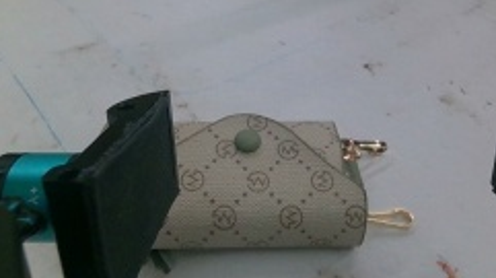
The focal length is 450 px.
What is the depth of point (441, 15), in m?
0.339
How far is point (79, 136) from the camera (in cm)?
22.0
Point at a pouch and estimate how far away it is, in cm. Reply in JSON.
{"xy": [272, 196], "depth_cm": 16.7}
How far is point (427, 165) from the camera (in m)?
0.221
